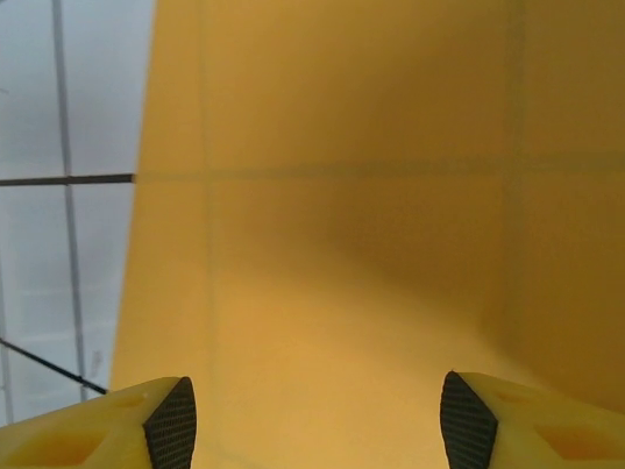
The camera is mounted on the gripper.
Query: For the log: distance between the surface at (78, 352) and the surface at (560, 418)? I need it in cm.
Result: 22.3 cm
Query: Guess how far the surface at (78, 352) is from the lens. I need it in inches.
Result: 9.0 in
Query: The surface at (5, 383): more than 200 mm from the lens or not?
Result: Yes
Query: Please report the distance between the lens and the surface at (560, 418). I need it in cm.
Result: 7.1 cm
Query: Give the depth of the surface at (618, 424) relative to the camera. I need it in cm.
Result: 6.8 cm
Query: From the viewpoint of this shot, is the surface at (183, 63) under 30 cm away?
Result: Yes
